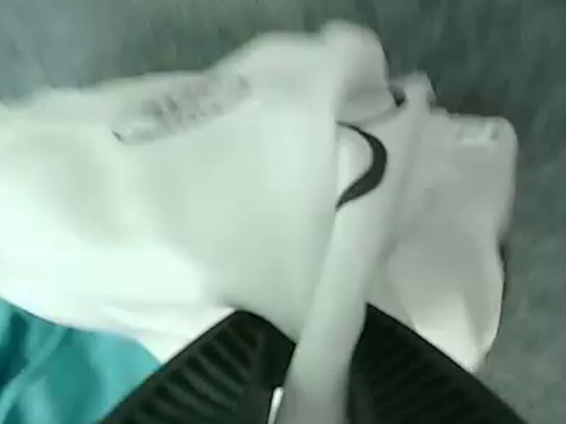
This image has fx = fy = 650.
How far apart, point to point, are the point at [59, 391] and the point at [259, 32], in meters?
It comes to 0.144 m.
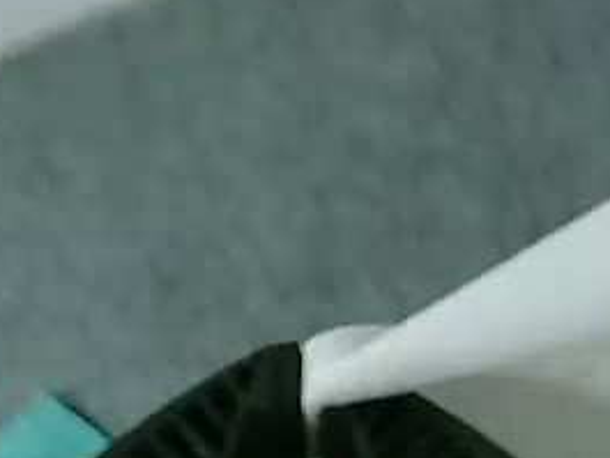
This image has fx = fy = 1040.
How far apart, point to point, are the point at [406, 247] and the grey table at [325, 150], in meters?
It comes to 0.070 m.
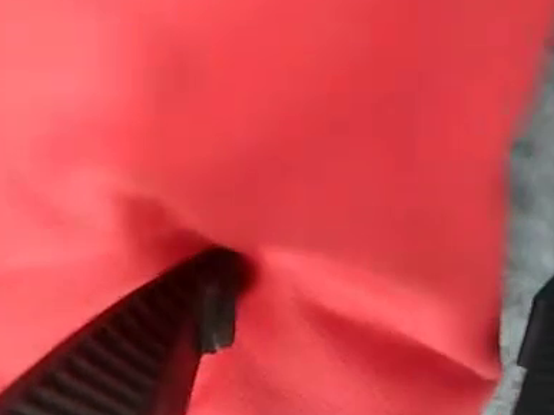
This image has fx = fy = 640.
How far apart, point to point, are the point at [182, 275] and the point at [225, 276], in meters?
It comes to 0.008 m.
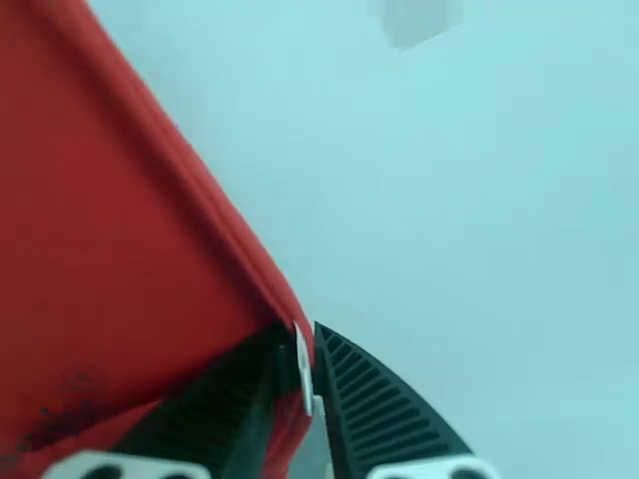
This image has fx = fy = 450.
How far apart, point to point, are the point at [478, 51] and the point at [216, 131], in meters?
It comes to 0.338 m.
